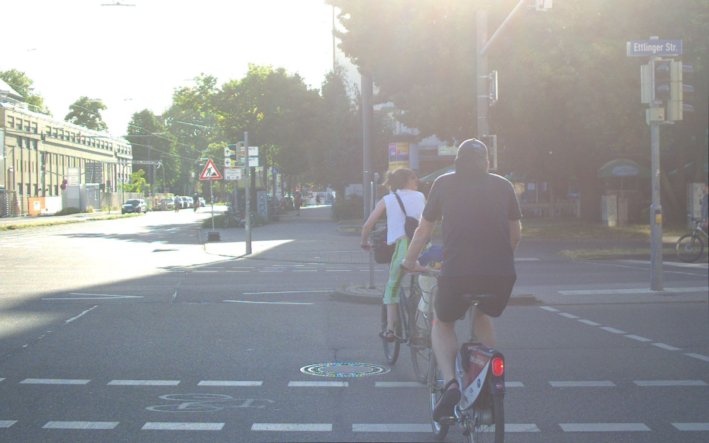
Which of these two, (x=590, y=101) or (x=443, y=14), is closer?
(x=590, y=101)

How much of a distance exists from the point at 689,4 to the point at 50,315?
77.6 ft

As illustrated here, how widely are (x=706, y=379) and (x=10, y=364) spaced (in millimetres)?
5923

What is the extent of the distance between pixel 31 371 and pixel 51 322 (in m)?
3.89

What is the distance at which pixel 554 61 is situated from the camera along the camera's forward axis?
118 feet

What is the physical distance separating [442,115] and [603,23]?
5721mm

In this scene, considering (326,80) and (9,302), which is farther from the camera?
(326,80)

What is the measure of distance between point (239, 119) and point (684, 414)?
64604 millimetres

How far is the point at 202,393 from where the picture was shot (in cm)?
976

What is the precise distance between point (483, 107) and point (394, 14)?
4.23 metres

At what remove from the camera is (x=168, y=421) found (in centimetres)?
853

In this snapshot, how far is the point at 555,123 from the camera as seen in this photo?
39.5m

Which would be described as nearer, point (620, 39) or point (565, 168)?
point (620, 39)

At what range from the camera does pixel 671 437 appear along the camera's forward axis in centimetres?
807

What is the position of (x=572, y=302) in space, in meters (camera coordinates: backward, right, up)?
(-16.27, 2.84, -1.09)

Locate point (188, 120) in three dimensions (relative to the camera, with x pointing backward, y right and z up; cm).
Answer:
(-7245, -940, 549)

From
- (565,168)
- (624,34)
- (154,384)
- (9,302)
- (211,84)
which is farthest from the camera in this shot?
(211,84)

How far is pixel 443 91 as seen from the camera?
1485 inches

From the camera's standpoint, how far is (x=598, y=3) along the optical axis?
35.3 metres

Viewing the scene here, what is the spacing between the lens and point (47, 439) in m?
7.89

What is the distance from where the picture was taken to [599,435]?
8124 mm

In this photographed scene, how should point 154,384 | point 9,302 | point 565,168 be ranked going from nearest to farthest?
point 154,384 → point 9,302 → point 565,168

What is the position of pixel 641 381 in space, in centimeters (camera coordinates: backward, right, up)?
(-1029, 235, -133)
